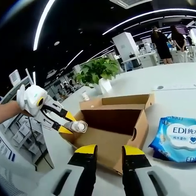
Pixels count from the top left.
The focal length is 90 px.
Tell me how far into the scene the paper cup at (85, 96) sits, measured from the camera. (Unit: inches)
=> About 31.1 in
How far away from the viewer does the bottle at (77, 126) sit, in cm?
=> About 20.8 cm
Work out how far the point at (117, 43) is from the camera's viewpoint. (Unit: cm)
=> About 476.9 cm
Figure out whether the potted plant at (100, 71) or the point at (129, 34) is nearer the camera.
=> The potted plant at (100, 71)
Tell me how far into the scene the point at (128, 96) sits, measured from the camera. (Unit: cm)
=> About 38.3 cm
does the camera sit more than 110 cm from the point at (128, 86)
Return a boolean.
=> False
